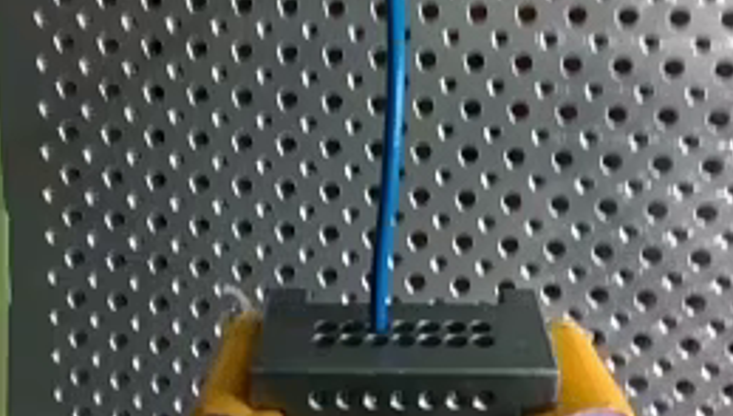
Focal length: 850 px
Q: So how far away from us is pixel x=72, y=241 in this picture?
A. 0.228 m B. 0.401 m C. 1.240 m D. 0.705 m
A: B. 0.401 m
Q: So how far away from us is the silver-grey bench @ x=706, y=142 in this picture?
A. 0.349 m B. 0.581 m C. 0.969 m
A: A. 0.349 m
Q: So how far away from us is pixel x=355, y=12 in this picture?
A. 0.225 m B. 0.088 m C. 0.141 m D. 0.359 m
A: D. 0.359 m
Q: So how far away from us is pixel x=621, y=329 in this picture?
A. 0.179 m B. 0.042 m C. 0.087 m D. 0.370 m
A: D. 0.370 m
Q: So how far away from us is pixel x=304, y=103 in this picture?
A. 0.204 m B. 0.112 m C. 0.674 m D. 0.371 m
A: D. 0.371 m
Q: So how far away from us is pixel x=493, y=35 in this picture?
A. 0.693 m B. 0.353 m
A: B. 0.353 m
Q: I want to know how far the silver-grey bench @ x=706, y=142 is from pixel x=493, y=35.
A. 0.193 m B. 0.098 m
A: B. 0.098 m
